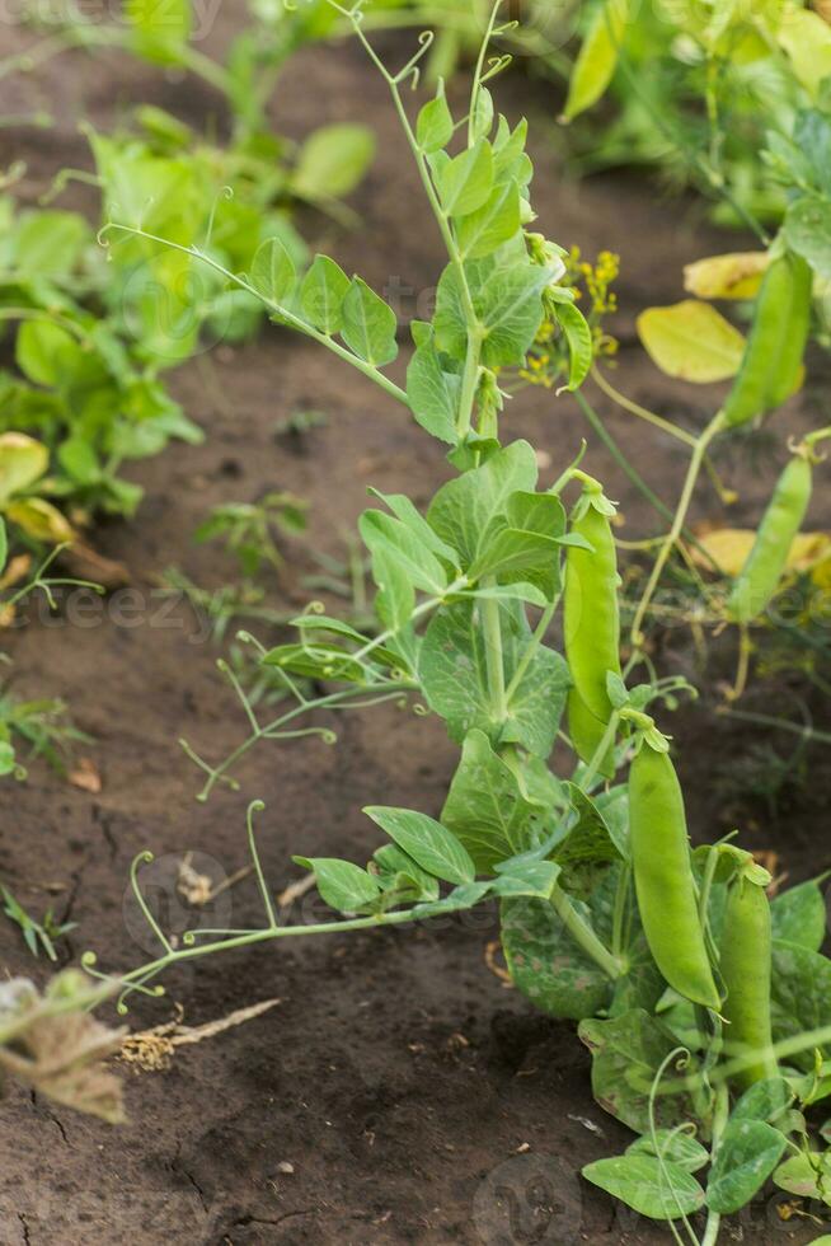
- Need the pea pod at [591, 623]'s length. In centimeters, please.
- 7.3 cm
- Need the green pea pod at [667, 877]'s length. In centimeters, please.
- 6.9 cm
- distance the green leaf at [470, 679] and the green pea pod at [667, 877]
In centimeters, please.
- 7.4 cm
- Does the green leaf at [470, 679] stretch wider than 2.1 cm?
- Yes
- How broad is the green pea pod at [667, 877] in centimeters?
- 1.4 cm
